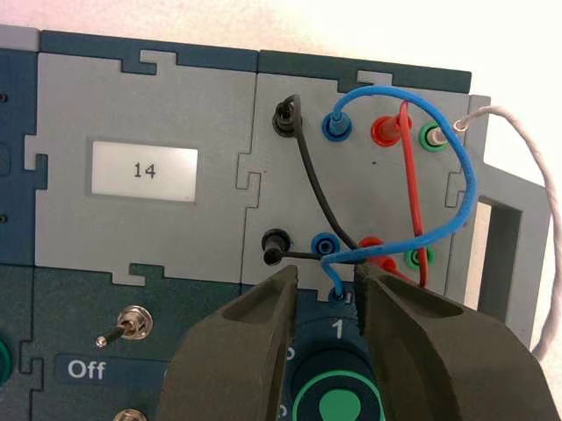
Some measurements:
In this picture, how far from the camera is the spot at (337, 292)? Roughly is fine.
roughly 18 centimetres
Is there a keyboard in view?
No
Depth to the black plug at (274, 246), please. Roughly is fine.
roughly 17 centimetres
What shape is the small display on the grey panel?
Rectangular
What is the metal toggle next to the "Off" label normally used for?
It's used to switch something on or off.
